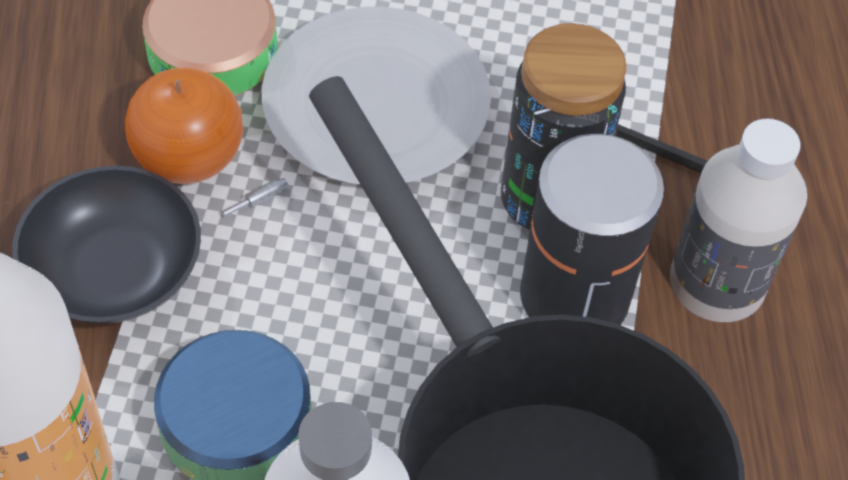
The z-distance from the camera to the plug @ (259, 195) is 91.1cm.
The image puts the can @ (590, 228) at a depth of 77.2cm.
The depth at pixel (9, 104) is 95.3cm.
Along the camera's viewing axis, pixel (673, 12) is 101.8cm out.
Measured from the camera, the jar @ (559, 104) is 80.7cm away.
